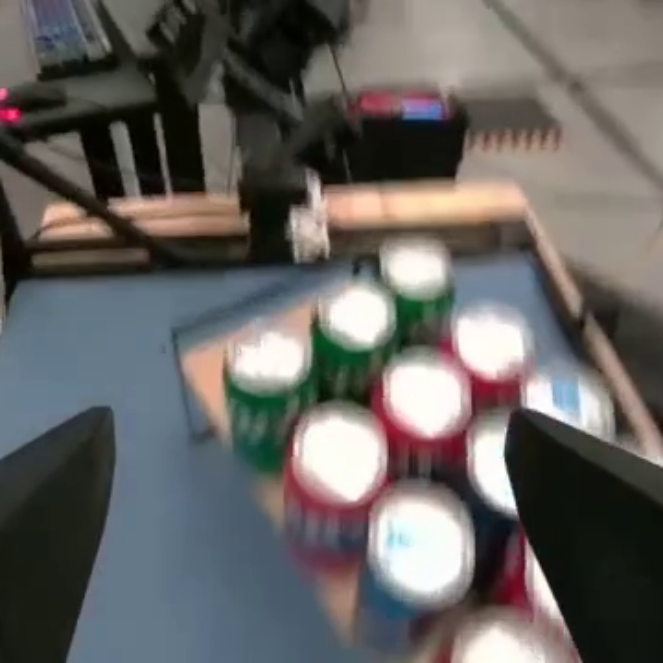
**Question:** what depth is the green can near (354, 323) at
**Answer:** Approximately 38.5 cm

**Question:** What's the remaining forward stroke to the red can near (424, 389)?
**Answer:** Approximately 21.6 cm

**Question:** Operator question: is the red can near (424, 389) to the gripper's left in this view?
**Answer:** No

